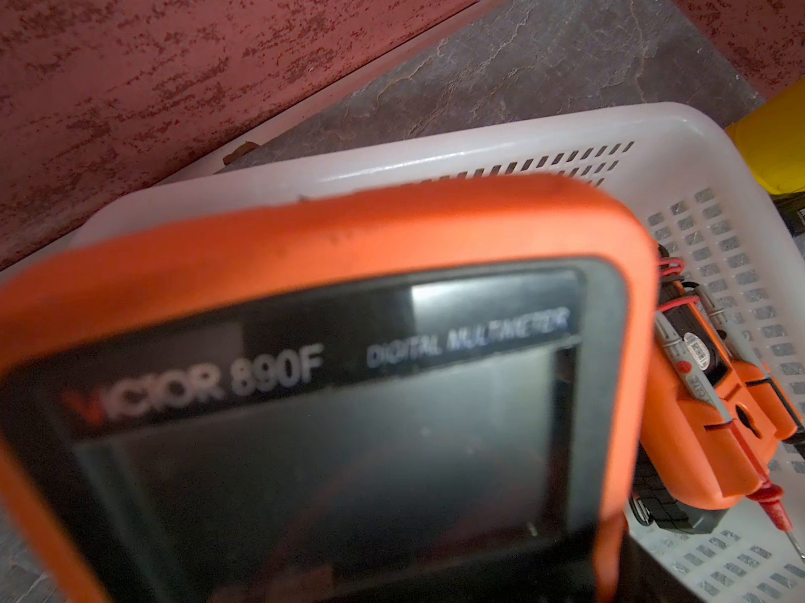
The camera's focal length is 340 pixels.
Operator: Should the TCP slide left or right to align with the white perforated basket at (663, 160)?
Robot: Hmm, right.
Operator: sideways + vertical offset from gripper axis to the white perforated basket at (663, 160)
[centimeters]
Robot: Move 17.6 centimetres right and 6.5 centimetres up.
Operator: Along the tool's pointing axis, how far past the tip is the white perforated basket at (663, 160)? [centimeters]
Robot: 16.6 centimetres.
